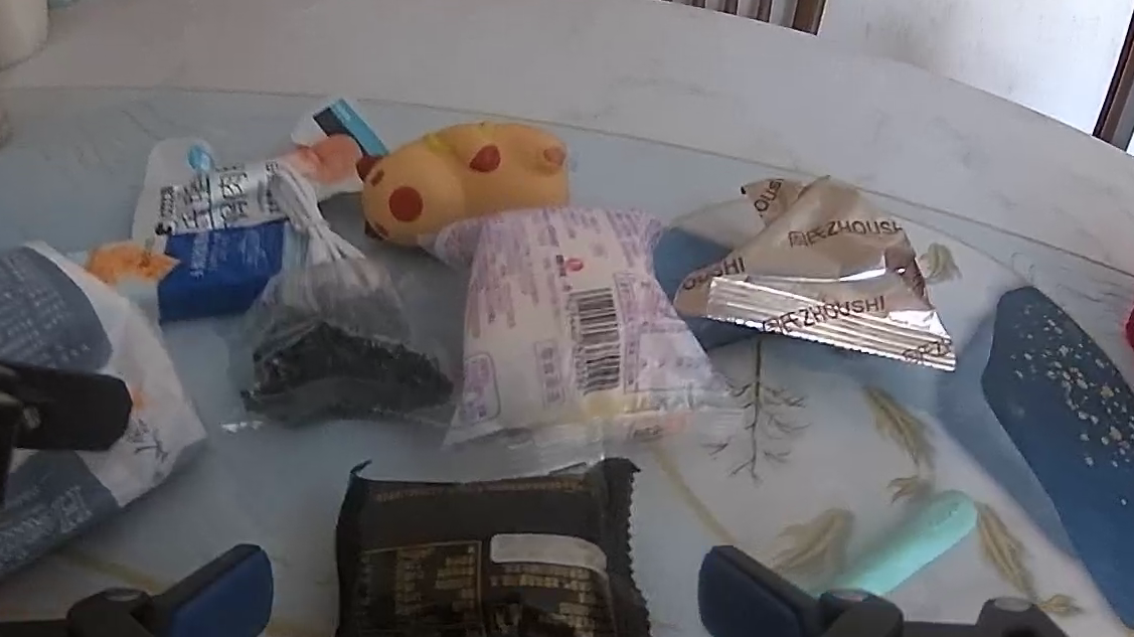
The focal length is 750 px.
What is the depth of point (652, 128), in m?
0.374
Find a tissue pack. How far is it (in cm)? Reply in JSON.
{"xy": [36, 317], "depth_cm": 17.5}
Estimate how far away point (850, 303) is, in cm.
21.8
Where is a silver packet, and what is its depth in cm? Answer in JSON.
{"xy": [811, 287], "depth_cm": 22.0}
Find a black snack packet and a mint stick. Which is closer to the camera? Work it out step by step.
Black snack packet: at (499, 569), depth ≈ 14.5 cm
Mint stick: at (902, 548), depth ≈ 18.1 cm
Comparison: 14.5 < 18.1
Answer: black snack packet
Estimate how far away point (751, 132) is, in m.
0.382
